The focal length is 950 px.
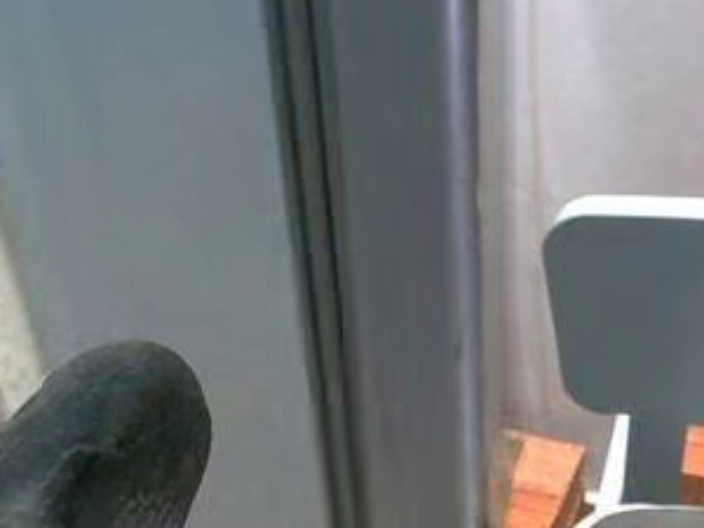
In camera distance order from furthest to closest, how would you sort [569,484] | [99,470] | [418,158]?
[569,484], [418,158], [99,470]

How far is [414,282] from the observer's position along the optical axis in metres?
0.17

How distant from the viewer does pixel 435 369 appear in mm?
183

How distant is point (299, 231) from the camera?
0.19m

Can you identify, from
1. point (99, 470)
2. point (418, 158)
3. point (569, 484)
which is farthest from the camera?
point (569, 484)

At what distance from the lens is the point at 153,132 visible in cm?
19.3

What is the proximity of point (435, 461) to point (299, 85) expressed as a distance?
8.0cm

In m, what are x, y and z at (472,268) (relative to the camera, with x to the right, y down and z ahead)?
(0.023, 0.001, 0.176)

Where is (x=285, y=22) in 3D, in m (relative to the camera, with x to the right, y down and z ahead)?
(-0.011, -0.042, 0.170)

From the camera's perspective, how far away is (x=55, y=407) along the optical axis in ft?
0.27

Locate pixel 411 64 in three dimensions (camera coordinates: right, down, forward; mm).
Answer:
(10, -32, 158)

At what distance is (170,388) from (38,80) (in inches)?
4.72

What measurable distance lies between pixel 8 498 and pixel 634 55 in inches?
36.69

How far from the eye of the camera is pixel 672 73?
35.97 inches

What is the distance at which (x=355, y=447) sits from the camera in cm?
19.7

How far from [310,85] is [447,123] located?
26 millimetres

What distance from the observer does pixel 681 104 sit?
0.92m

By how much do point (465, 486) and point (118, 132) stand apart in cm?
10.2

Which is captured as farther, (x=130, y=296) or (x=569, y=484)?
(x=569, y=484)

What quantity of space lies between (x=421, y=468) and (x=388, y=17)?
9.1 centimetres

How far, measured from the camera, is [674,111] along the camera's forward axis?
3.038 ft
